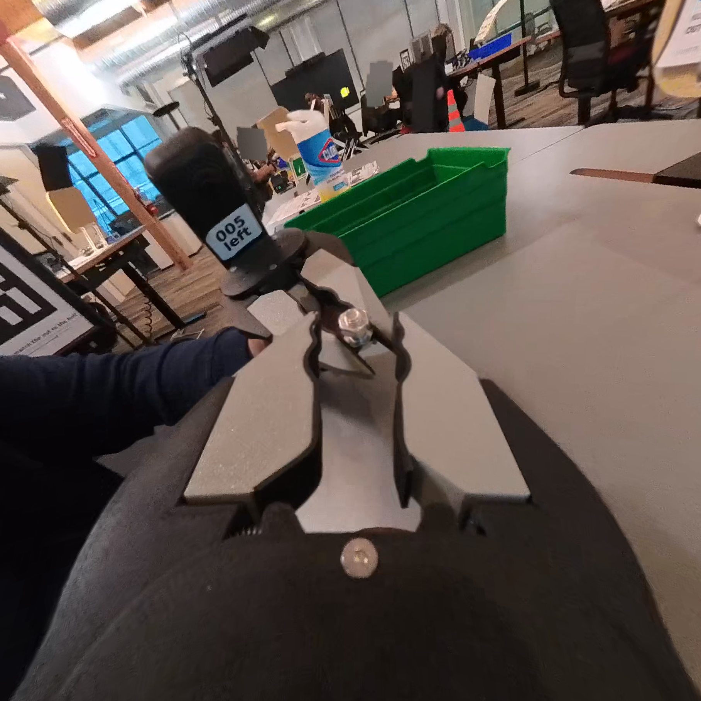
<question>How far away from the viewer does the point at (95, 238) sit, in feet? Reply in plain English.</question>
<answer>I'd say 6.9 ft.</answer>
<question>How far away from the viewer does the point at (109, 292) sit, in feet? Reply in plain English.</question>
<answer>I'd say 15.5 ft.</answer>
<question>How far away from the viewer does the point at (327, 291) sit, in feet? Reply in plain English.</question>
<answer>I'd say 0.6 ft.</answer>
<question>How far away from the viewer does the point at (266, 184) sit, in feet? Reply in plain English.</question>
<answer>I'd say 9.5 ft.</answer>
